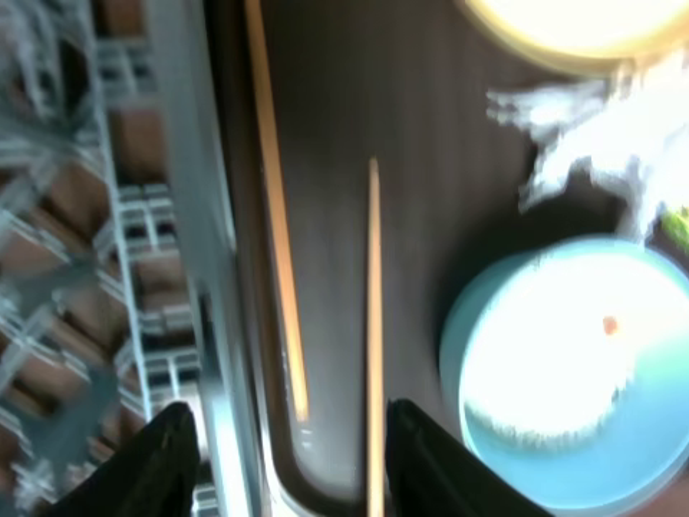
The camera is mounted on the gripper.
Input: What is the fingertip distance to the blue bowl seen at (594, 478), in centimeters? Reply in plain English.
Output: Distance from the fingertips to the blue bowl: 21 centimetres.
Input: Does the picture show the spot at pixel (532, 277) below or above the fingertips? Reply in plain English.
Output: In the picture, the spot at pixel (532, 277) is above the fingertips.
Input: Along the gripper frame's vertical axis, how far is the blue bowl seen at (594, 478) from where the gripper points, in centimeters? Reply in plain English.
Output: It's 12 centimetres down.
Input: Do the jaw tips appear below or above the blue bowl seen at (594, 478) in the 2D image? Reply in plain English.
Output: In the 2D image, the jaw tips are above the blue bowl seen at (594, 478).
